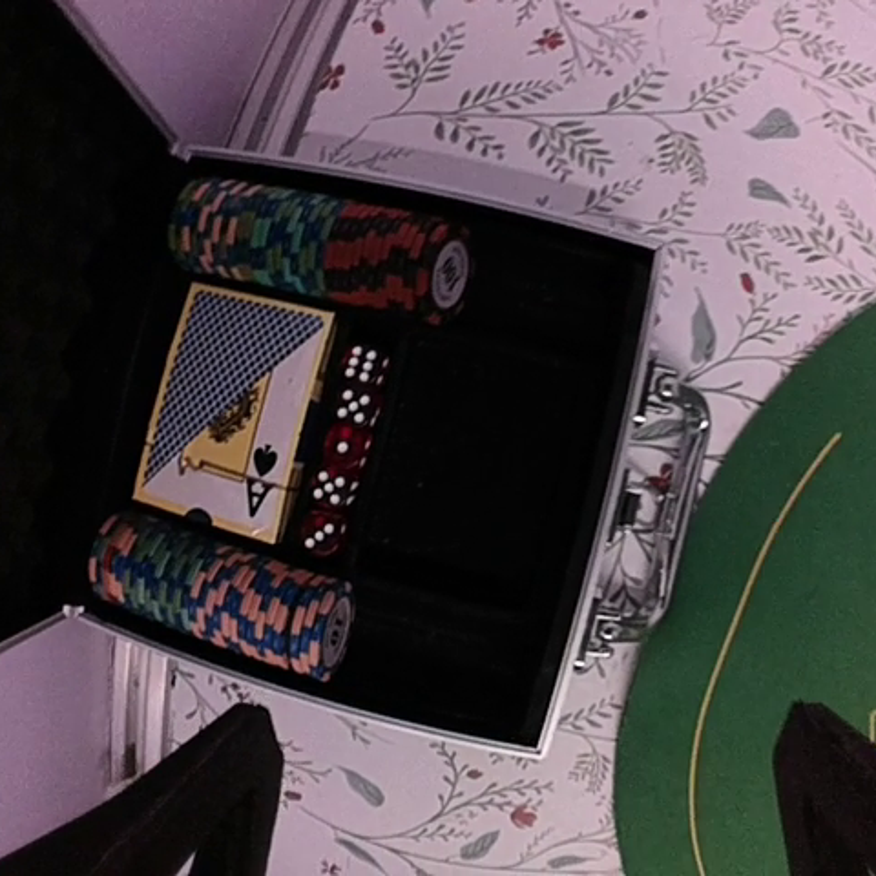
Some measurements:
Lateral offset direction of the floral cloth at (x=816, y=156) relative to the TCP: left or right? Use a full sentence.
Answer: The lateral correction needed for the floral cloth at (x=816, y=156) is to the right.
Is the floral cloth at (x=816, y=156) still farther away than 35 centimeters along the line the tool tip is pointing?
Answer: no
In the wrist image, what vertical offset does the floral cloth at (x=816, y=156) have from the end effector's pointing axis? Use a full sentence.
Answer: To bring the jaws onto the floral cloth at (x=816, y=156) vertically in the wrist view, the gripper should travel 9.6 centimeters up.
